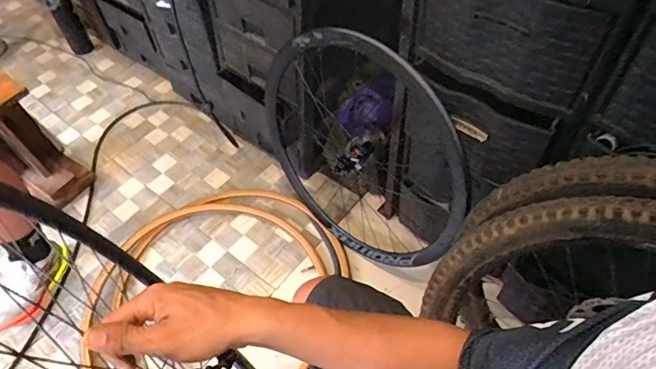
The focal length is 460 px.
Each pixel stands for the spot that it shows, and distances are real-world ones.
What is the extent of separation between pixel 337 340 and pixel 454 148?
0.593 meters

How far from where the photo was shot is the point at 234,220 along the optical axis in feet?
4.621

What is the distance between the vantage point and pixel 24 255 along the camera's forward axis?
1189 mm

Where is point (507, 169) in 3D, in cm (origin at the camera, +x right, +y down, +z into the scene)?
(35.4, -2.9, 90.1)

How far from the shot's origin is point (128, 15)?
1730mm

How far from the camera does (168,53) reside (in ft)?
5.365

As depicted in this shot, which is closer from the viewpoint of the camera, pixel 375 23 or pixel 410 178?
pixel 375 23

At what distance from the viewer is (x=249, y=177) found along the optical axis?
1.531 metres

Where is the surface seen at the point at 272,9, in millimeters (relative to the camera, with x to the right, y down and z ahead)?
(-135, -429, 1123)

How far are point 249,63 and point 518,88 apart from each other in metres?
0.809

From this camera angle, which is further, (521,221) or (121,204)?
(121,204)

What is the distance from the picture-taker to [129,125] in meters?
1.678

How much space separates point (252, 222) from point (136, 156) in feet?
1.710

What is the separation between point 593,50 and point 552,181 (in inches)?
8.03

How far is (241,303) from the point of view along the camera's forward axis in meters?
0.400

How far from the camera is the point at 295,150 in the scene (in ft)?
4.560

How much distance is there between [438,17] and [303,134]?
1.989 feet

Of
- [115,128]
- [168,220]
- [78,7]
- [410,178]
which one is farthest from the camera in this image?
[78,7]

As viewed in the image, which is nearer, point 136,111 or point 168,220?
point 168,220

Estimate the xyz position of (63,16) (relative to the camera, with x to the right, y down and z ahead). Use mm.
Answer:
(-1078, -684, 1866)

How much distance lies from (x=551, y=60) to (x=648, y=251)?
0.314 meters

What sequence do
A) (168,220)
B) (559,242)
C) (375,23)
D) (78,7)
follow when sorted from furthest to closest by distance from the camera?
(78,7)
(168,220)
(375,23)
(559,242)

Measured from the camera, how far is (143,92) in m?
1.824
